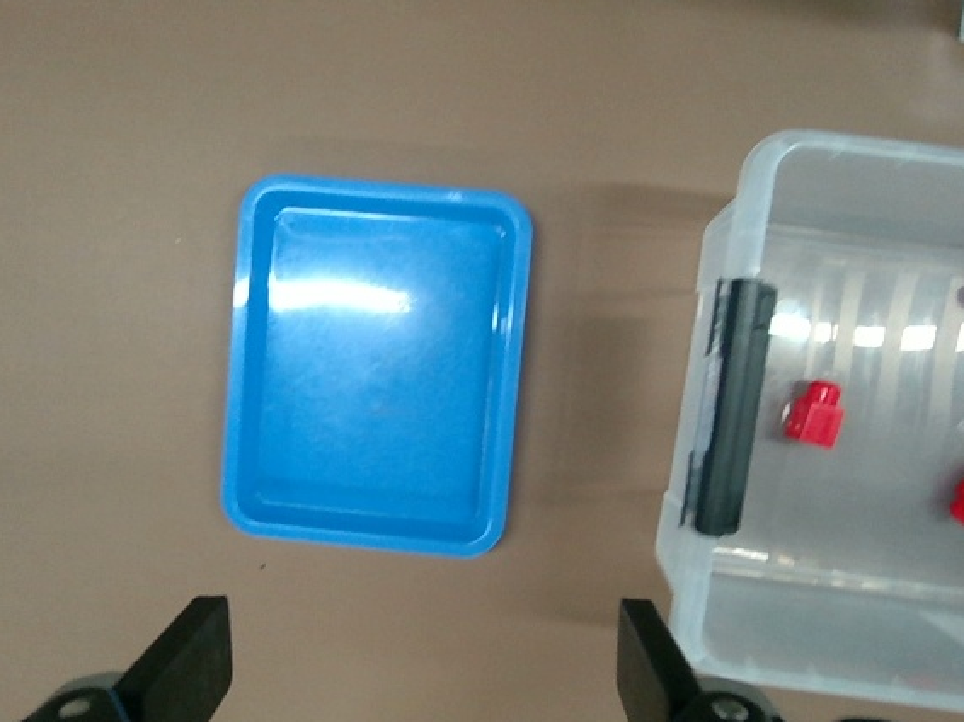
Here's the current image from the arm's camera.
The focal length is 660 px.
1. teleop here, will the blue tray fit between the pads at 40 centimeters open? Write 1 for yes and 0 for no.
1
